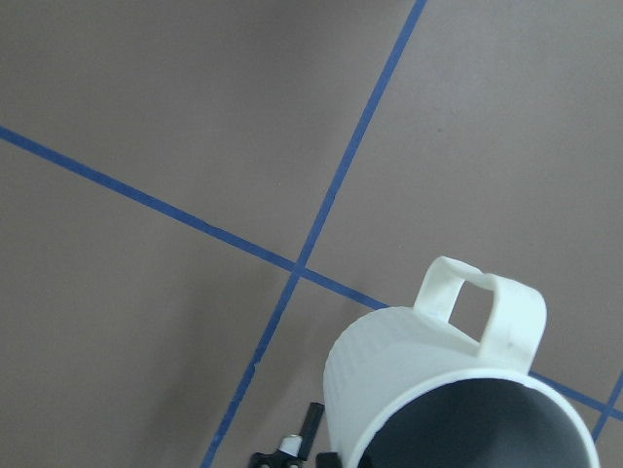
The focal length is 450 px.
Looking through the camera, the spot at <370, 367> is about 6.4 in away.
Looking through the camera, the spot at <78, 245> is about 16.4 in away.
Looking through the camera, the spot at <426, 176> is about 18.1 in away.
Looking through the camera, the spot at <4, 146> is about 15.8 in away.
Looking through the camera, the spot at <581, 151> is about 18.9 in away.
